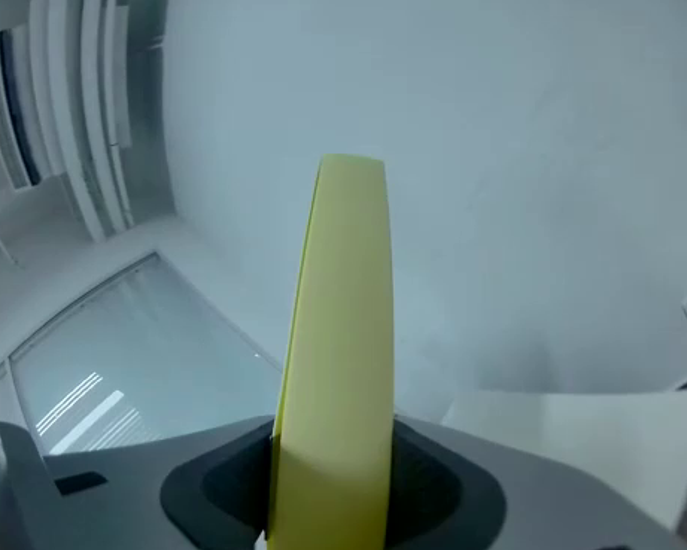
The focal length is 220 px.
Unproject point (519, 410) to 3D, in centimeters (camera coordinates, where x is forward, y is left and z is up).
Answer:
(28.4, -30.1, -22.1)

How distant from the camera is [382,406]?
86 millimetres

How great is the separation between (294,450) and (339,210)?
11.7 centimetres

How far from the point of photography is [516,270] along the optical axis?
1.644 feet

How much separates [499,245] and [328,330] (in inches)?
22.65

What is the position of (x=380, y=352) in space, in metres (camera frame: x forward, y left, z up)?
(0.095, -0.017, -0.034)

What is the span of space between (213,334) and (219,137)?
836mm

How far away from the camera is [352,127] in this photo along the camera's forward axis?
54.6cm

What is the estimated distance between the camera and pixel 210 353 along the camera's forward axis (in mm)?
868

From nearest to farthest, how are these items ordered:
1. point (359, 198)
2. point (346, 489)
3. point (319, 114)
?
point (346, 489)
point (359, 198)
point (319, 114)

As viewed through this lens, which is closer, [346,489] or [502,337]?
[346,489]

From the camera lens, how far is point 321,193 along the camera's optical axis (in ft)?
0.411

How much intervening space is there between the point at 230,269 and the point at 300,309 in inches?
42.25

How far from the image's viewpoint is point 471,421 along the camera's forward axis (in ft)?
1.171

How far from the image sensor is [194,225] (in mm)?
1019

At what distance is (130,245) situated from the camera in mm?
982

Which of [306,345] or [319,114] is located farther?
[319,114]

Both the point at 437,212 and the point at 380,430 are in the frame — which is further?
the point at 437,212

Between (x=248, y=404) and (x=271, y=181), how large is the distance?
883mm

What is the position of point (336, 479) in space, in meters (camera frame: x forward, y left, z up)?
(0.069, 0.002, -0.082)

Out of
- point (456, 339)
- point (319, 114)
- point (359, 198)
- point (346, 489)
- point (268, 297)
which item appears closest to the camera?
point (346, 489)

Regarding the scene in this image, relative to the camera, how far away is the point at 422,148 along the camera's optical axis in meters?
0.499

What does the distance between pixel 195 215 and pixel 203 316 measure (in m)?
0.500
